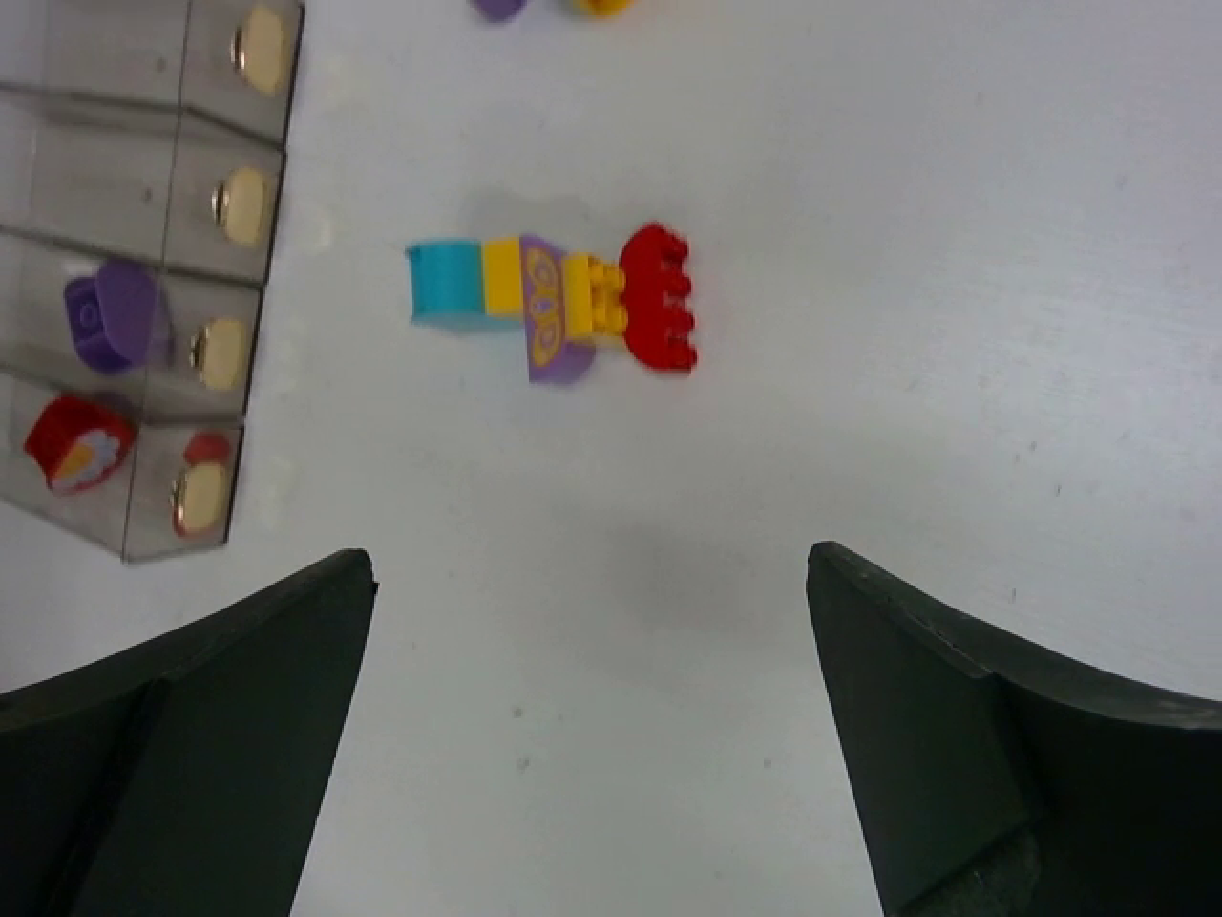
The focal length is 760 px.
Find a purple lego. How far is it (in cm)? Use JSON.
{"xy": [117, 310], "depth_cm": 43.5}
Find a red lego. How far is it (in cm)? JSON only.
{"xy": [652, 258], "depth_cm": 31.5}
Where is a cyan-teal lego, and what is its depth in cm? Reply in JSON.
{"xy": [447, 268], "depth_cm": 32.3}
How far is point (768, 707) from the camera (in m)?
0.341
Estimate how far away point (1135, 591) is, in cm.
28.4
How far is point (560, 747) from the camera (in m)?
0.384
